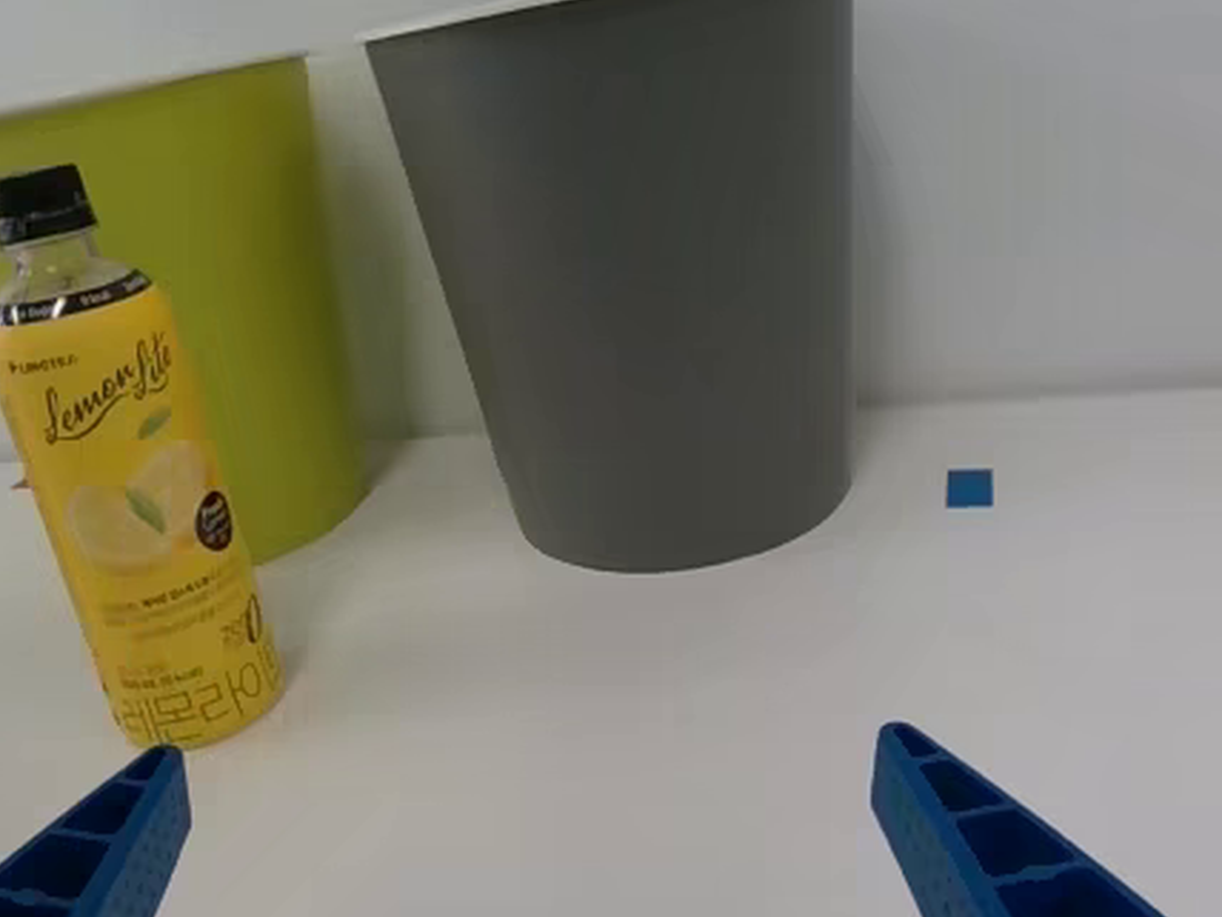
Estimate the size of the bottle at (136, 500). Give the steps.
Actual size ≈ 20.4 cm
Edge pixels: (23, 175), (219, 736)
Size in the image = sqrt((219 - 23)^2 + (736 - 175)^2) = 594 px
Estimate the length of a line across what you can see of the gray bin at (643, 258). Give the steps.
Actual size ≈ 16.7 cm
Edge pixels: (454, 314), (850, 241)
Size in the image = sqrt((850 - 454)^2 + (314 - 241)^2) = 403 px
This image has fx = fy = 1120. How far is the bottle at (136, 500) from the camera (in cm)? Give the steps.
Distance = focal length * actual size / size in the image = 1120 * 20.4 / 594 = 38.5 cm
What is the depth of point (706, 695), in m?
0.385
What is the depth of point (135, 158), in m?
0.461
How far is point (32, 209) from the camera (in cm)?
35.0
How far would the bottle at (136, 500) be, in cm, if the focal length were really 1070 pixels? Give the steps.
Distance = focal length * actual size / size in the image = 1070 * 20.4 / 594 = 36.7 cm
